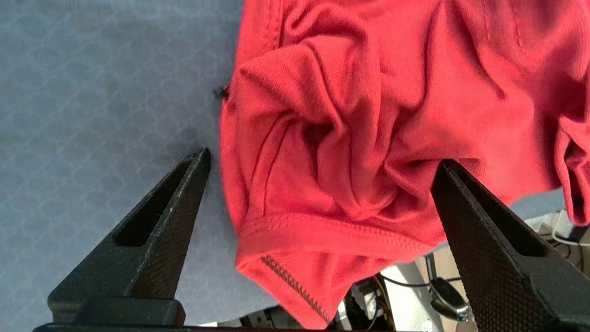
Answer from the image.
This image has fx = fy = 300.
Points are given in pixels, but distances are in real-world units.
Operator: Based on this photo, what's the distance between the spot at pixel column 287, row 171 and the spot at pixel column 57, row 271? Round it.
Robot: about 0.08 m
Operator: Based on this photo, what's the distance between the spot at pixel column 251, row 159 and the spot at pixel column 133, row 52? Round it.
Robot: about 0.05 m
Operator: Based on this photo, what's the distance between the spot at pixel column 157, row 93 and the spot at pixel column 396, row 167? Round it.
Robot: about 0.09 m
